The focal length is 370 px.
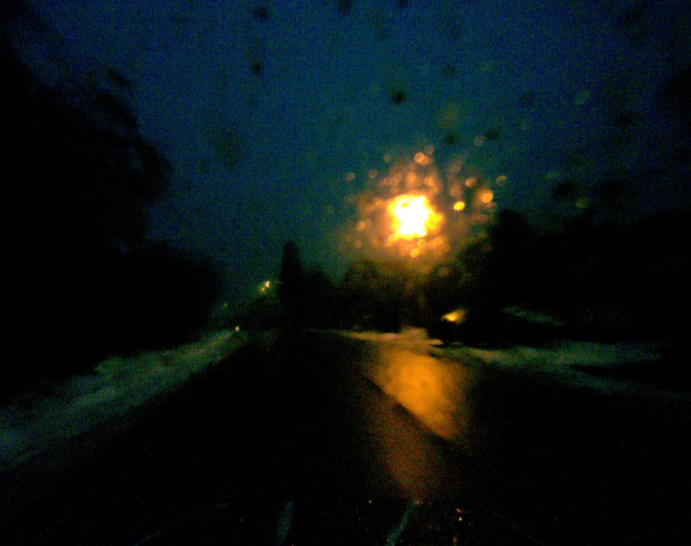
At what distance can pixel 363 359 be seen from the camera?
1259 cm

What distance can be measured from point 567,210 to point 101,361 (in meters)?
11.3

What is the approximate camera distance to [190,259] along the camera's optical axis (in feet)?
66.1

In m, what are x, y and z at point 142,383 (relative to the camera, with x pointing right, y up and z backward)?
(-4.69, -2.55, -7.84)

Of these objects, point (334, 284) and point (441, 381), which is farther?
point (334, 284)

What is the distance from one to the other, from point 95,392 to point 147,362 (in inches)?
171

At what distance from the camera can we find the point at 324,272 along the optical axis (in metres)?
59.7

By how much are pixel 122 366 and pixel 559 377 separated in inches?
433

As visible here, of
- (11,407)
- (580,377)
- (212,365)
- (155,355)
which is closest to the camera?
(11,407)

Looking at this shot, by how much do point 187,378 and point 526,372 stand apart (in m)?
8.12

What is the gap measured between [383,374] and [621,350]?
976cm

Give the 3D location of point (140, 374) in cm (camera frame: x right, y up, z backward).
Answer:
(-523, -256, -862)

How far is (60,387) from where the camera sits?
22.9 ft

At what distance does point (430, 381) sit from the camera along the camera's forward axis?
8.55m

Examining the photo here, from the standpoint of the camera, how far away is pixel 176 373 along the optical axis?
9.47 meters

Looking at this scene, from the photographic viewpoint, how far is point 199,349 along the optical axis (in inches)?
620

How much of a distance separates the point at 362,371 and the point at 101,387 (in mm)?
6434

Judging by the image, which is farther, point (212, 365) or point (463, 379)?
point (212, 365)

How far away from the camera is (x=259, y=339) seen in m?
25.8

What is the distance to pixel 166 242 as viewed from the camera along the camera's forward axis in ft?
94.4

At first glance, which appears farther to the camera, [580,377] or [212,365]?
[212,365]

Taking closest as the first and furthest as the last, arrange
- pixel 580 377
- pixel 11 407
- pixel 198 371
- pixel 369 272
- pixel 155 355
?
pixel 11 407, pixel 580 377, pixel 198 371, pixel 155 355, pixel 369 272

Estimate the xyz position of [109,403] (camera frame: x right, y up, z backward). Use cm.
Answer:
(-432, -237, -605)
